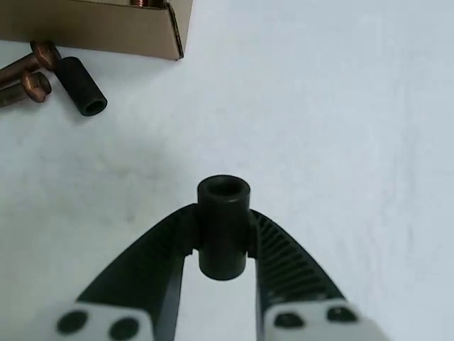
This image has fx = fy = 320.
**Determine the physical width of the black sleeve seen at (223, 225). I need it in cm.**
2.1 centimetres

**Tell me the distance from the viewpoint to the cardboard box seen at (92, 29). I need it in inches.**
7.8 inches

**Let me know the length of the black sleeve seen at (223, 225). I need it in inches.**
1.7 inches

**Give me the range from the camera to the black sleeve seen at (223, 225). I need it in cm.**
12.1 centimetres

